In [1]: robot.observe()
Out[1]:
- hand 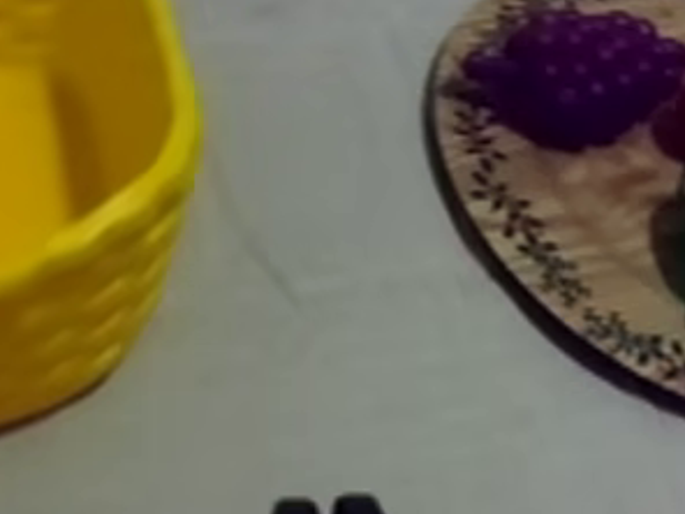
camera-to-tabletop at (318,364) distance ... 14.0 inches
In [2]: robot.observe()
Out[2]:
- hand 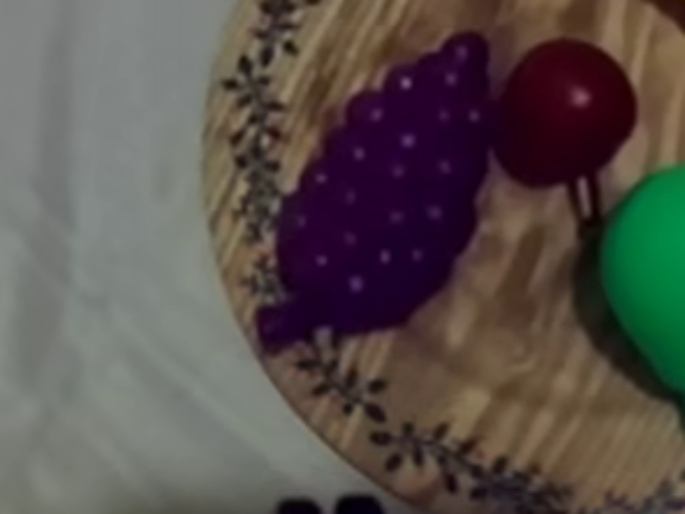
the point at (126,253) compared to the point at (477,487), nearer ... the point at (477,487)
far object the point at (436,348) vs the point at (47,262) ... the point at (47,262)
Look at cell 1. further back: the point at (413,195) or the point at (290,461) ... the point at (413,195)
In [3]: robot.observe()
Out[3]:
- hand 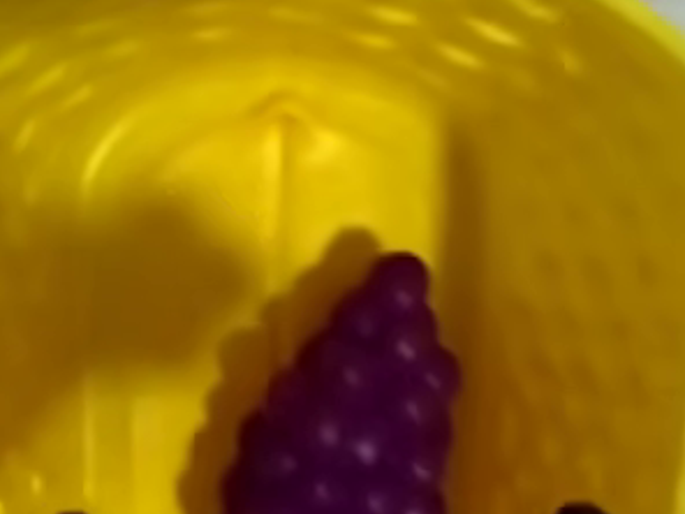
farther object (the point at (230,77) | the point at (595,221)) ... the point at (230,77)
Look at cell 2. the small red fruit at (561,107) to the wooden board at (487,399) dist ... 4.6 inches
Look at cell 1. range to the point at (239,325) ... 14.4 inches
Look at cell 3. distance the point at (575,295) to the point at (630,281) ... 1.1 inches
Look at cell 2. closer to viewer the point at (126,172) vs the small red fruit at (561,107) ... the small red fruit at (561,107)
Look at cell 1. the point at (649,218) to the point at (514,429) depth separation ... 2.8 inches
